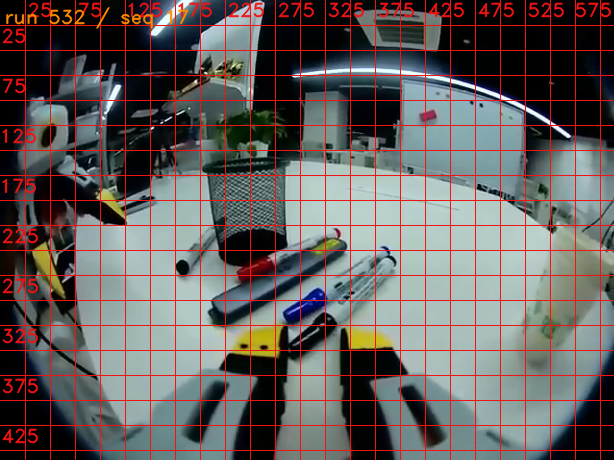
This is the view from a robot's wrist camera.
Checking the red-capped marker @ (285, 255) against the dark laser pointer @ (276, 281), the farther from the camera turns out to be the red-capped marker.
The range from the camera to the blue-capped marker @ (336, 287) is 149mm.
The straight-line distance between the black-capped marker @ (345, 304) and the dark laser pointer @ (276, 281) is 58mm.
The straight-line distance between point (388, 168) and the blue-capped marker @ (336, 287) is 3246mm.
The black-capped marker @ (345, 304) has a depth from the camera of 134mm.
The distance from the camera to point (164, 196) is 461mm.
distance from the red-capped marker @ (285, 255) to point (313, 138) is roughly 5396mm
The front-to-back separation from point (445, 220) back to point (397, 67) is 2174mm.
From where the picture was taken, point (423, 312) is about 136mm away.
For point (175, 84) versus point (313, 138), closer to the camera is point (175, 84).
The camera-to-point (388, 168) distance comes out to 3000mm.
